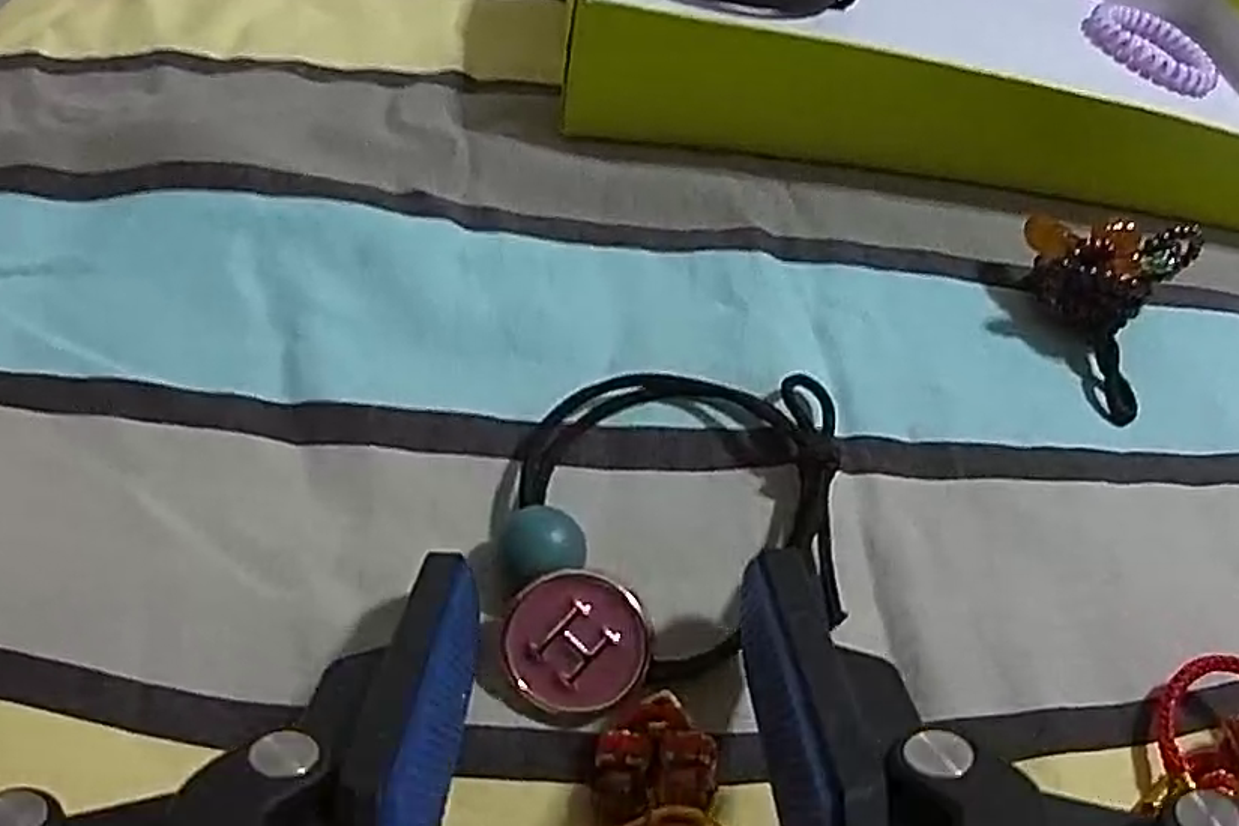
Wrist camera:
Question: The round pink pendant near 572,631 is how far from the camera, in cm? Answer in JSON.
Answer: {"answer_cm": 11.9}

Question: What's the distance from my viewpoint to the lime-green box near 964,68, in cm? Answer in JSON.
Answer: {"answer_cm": 18.5}

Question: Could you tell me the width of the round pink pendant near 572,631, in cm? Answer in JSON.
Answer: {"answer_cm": 2.0}

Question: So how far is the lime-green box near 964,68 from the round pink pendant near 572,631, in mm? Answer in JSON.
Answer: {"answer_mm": 144}

